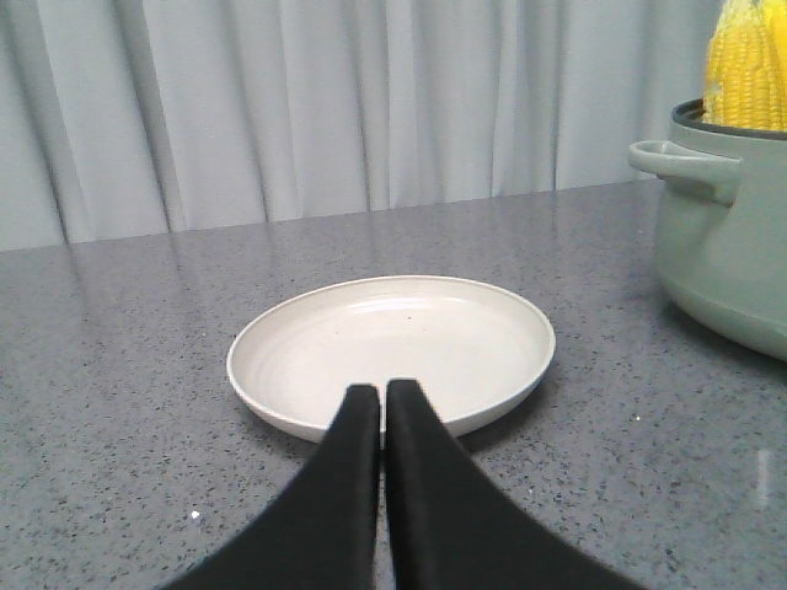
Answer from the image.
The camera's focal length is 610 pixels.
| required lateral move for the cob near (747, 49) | right |
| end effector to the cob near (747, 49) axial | 31.0 cm |
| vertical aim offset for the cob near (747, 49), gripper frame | up: 6.0 cm |
